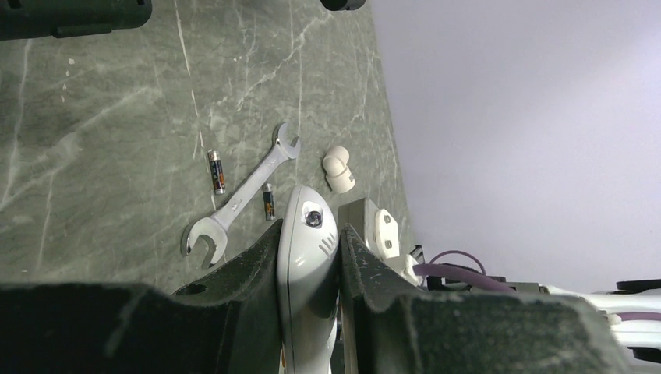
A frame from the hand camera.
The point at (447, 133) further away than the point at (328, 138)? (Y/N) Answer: Y.
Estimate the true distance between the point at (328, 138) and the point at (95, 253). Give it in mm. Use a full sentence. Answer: The real-world distance between the point at (328, 138) and the point at (95, 253) is approximately 374 millimetres.
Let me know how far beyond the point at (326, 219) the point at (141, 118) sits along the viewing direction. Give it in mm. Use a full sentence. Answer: Relative to the camera, the point at (141, 118) is deeper than the point at (326, 219) by 152 millimetres.
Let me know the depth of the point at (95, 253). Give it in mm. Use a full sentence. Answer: The distance between the lens and the point at (95, 253) is 230 millimetres.
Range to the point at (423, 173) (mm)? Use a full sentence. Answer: The distance from the camera to the point at (423, 173) is 847 millimetres.
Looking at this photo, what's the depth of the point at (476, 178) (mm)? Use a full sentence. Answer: The point at (476, 178) is at a depth of 788 millimetres.
